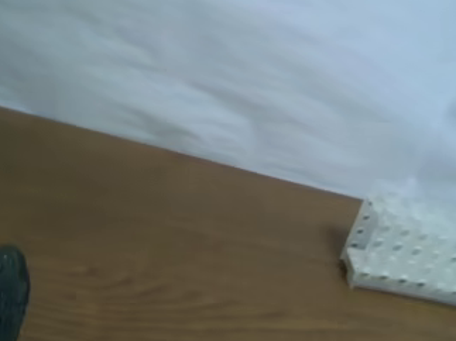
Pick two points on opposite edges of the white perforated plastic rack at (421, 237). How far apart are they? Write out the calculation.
True size ≈ 10.8 cm
Edge pixels: (429, 299), (446, 202)
Size in pixels = √((446 - 429)² + (299 - 202)²) = 98 px
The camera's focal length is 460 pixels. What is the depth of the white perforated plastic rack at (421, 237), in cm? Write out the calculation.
Depth = focal length × true size / size in pixels = 460 × 10.8 / 98 = 50.7 cm
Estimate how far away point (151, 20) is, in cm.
60.0
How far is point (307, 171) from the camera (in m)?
0.675
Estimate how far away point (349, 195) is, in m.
0.688
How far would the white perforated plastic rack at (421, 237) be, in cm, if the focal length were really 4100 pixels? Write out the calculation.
Depth = focal length × true size / size in pixels = 4100 × 10.8 / 98 = 451.8 cm
